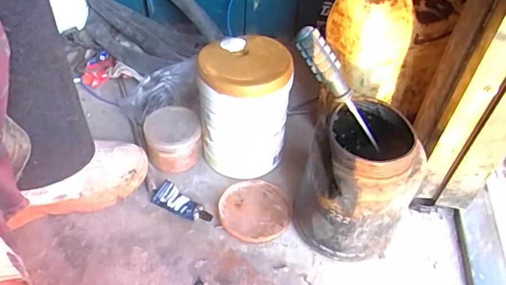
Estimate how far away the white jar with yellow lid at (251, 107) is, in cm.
62.5
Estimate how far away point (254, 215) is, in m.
0.60
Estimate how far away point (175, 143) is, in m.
0.62
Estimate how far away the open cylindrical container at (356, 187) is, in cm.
54.3
